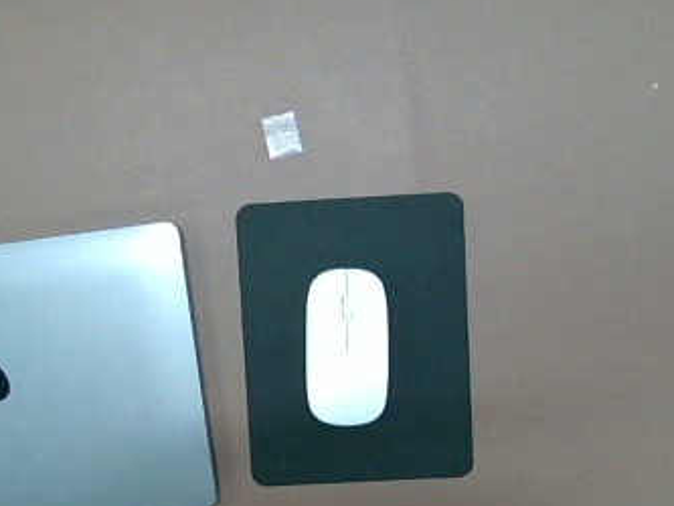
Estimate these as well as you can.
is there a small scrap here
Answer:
Yes
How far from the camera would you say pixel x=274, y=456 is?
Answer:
The camera sees pixel x=274, y=456 at a depth of 56.5 centimetres.
